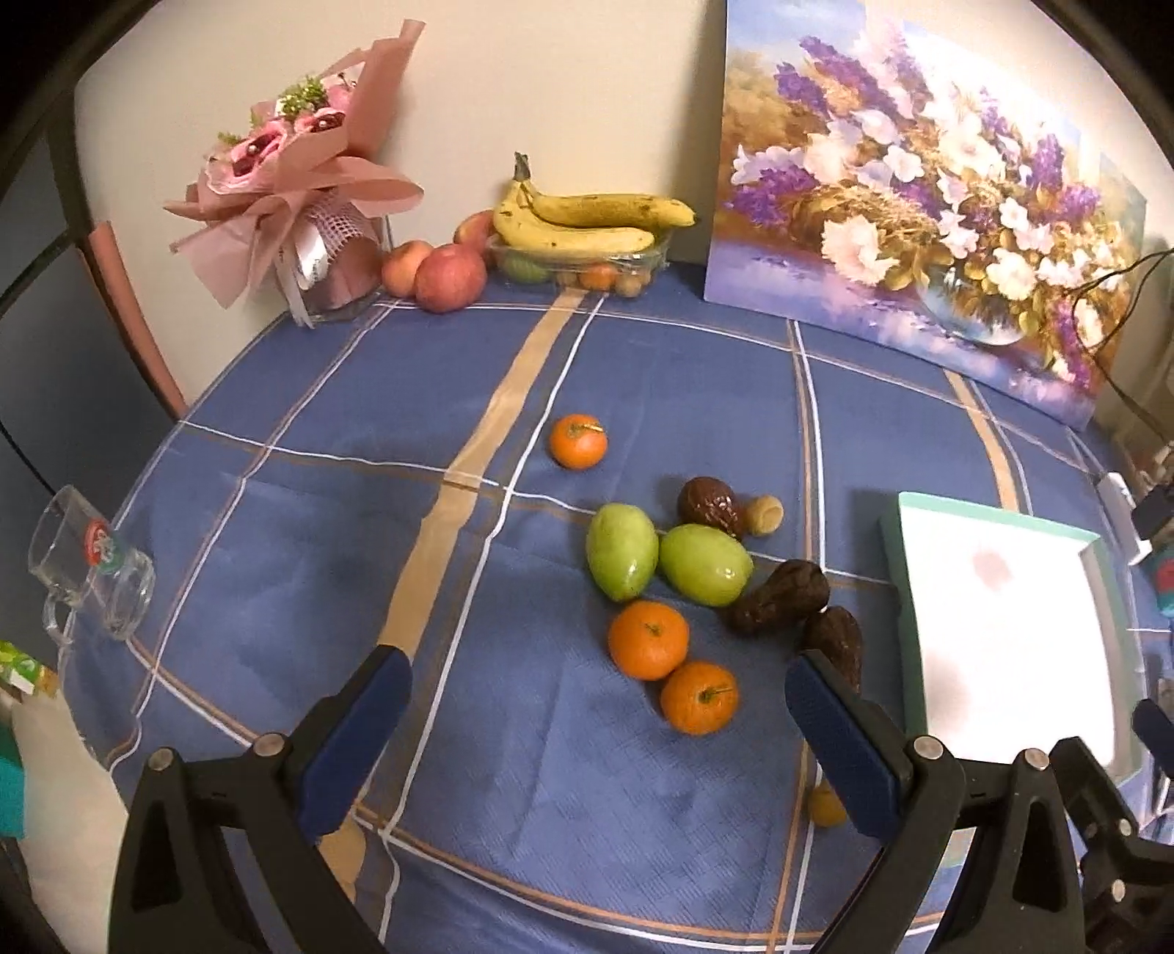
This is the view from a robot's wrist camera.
Question: Which side edge of the image does the painting manage to be nearer to than the orange at pixel (650, 634), right or left?
Answer: right

Question: With a barrier placed midway between the painting and the orange at pixel (650, 634), which side of it in the image, left or right, would the arm reach to grab the orange at pixel (650, 634)?
Answer: left

Question: If you swept your eyes down from the top edge of the picture, which of the orange at pixel (650, 634) or the painting would you come to first?
Answer: the painting

